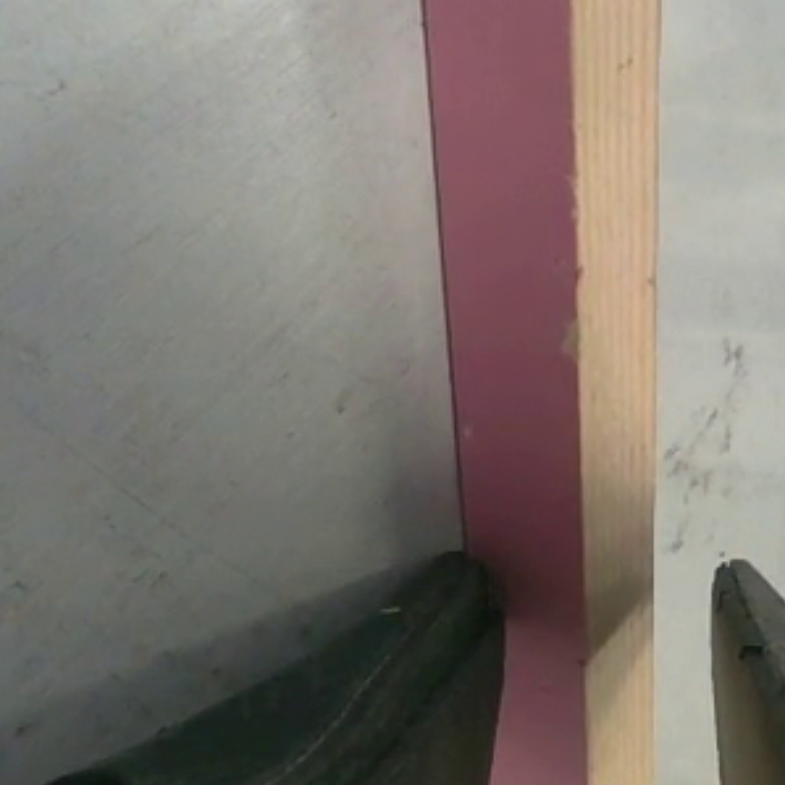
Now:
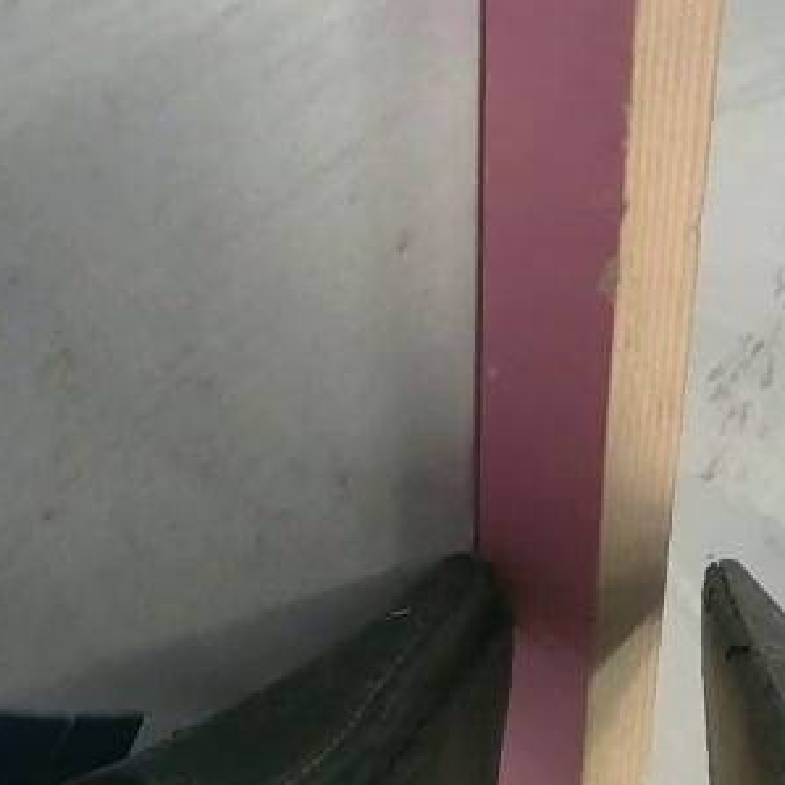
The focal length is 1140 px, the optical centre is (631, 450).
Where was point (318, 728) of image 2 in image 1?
on the gripper
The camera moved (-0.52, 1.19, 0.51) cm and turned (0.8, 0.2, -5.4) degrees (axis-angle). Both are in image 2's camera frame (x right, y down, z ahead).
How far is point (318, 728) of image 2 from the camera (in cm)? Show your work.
In image 1: it moves with the camera, so can't triangulate
Estimated depth ~ 8.7 cm
